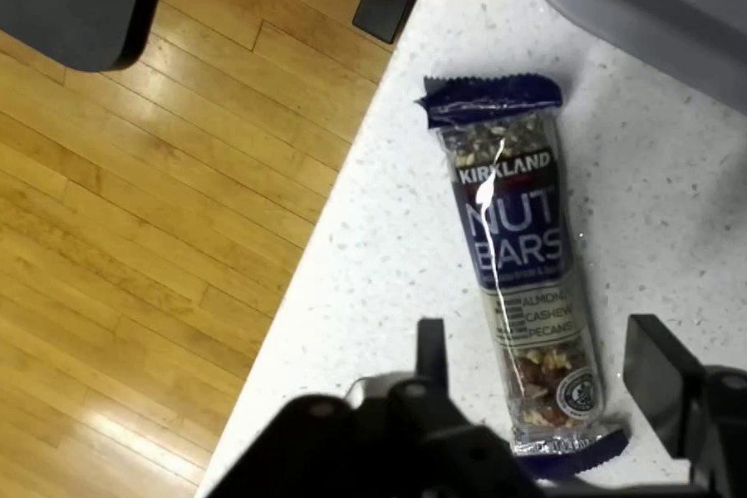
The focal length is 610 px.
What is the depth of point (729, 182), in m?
0.206
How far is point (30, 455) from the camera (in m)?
1.635
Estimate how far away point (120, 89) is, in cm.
117.8
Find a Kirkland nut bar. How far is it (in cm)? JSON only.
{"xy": [489, 114], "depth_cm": 19.9}
